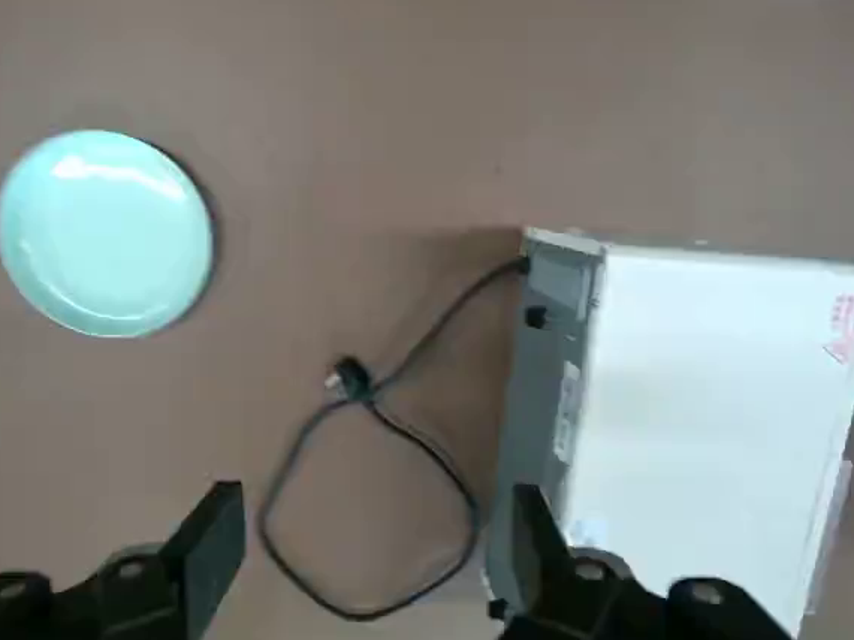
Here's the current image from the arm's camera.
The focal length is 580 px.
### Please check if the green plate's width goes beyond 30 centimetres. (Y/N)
N

